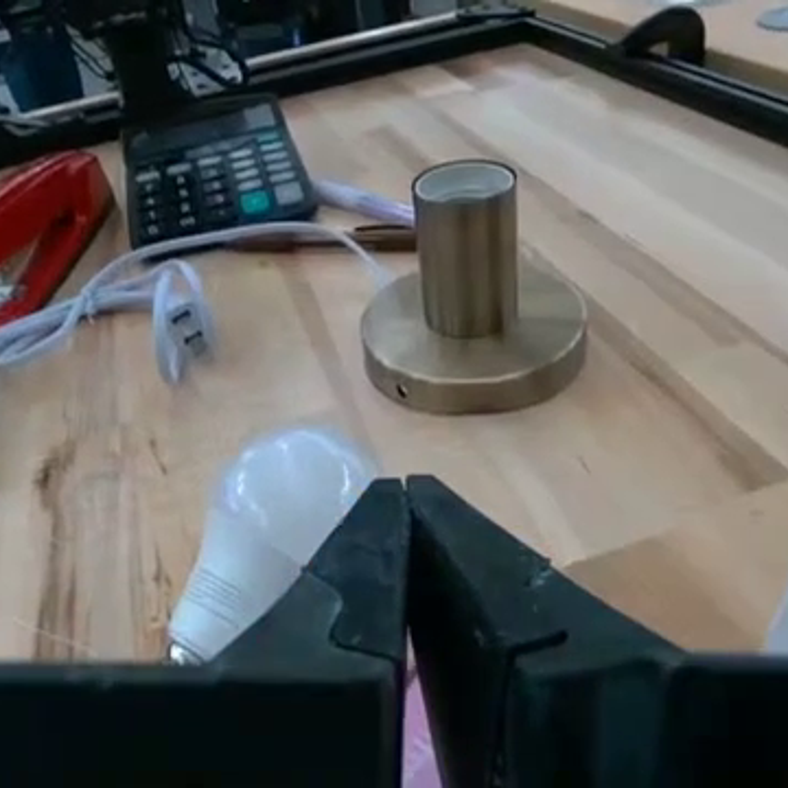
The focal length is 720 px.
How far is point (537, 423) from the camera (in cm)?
27.6
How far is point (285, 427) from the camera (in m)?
0.298
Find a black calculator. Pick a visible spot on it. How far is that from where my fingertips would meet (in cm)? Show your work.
Where the fingertips would meet: pixel (412, 516), depth ≈ 10.9 cm
Black calculator: pixel (215, 167), depth ≈ 48.1 cm
Forward = object depth - fingertip depth = 48.1 - 10.9 = 37.2 cm
Right of the fingertips ≈ -9.7 cm
Down from the fingertips ≈ -17.2 cm
Total distance = √(forward² + right² + down²) = √(37.2² + (-9.7)² + (-17.2)²) = 42.1 cm
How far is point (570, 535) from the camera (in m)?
0.234
